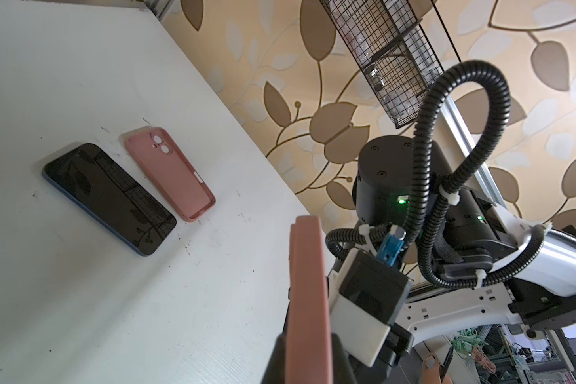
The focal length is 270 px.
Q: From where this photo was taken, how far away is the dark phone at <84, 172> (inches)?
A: Approximately 12.8 inches.
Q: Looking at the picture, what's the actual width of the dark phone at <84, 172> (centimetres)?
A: Roughly 6.9 centimetres.
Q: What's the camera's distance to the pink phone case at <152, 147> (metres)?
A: Close to 0.421 metres.
